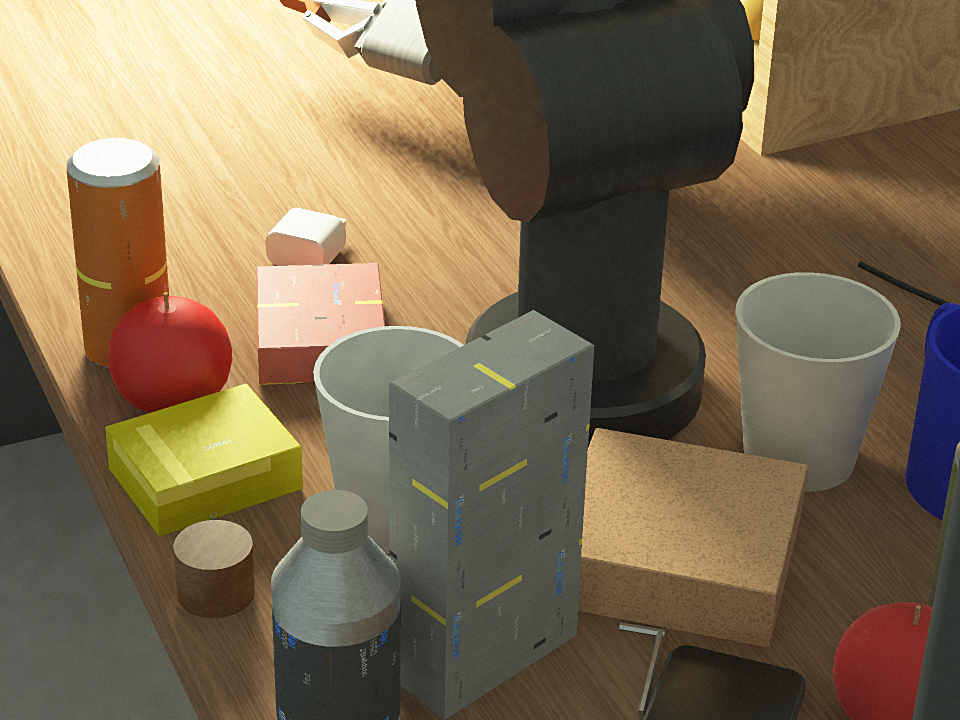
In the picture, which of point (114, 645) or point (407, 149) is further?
point (114, 645)

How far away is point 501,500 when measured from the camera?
100.4 cm

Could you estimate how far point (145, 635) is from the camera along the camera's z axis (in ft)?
6.612

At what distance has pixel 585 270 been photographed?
1190 mm

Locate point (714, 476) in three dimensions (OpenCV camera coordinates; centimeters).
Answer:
(12.6, 6.3, 115.8)

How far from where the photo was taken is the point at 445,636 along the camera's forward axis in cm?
102.1

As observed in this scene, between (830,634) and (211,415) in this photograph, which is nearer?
(830,634)

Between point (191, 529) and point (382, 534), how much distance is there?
10.2cm

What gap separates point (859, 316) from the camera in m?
1.212

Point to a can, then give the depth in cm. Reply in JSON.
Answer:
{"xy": [115, 235], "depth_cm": 123.3}

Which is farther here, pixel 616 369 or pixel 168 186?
pixel 168 186

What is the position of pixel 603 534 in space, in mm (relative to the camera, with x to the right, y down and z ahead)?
(64, 90, 1115)

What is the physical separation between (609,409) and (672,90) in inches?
7.42

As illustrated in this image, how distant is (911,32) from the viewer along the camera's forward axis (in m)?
1.534

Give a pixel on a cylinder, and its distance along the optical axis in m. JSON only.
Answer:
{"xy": [214, 568], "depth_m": 1.093}

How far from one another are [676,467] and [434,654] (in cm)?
20.0

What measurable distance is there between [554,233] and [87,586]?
3.350 ft

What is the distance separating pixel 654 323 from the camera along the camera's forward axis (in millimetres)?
1240

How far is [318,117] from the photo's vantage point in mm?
1563
